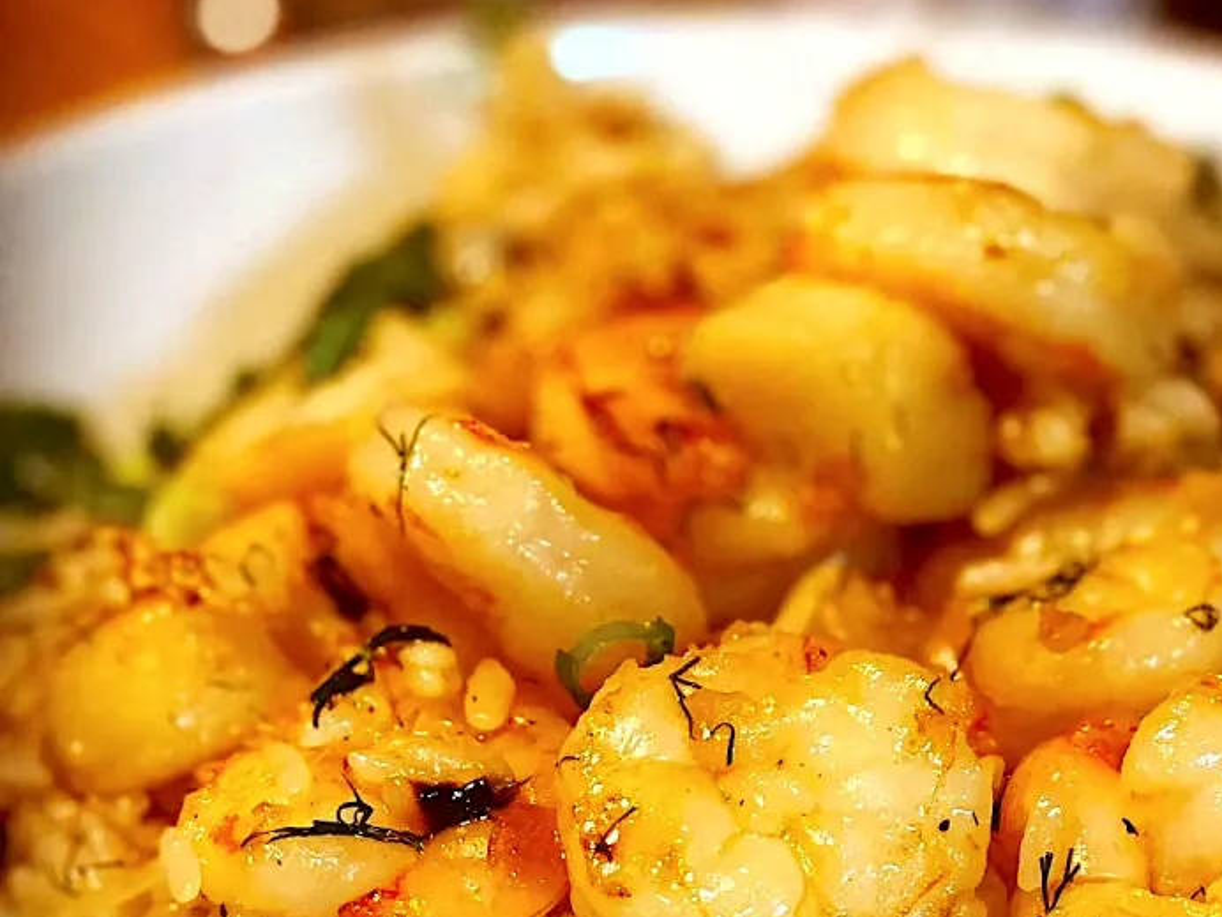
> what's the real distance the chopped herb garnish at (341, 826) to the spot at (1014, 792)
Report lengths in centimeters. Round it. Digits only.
6
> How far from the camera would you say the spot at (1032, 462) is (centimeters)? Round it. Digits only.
29
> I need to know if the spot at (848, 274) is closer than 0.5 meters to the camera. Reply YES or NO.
YES
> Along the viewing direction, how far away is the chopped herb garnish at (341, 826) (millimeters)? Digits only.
250
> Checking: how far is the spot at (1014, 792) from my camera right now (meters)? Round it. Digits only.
0.26
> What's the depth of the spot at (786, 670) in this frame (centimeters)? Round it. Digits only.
25
